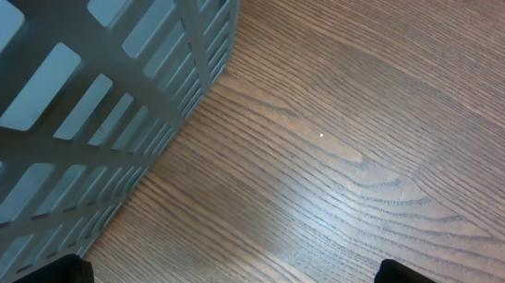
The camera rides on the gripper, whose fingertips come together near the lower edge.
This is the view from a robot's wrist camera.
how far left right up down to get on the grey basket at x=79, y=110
58 mm left, 41 mm up
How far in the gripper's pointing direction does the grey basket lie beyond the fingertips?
43 mm
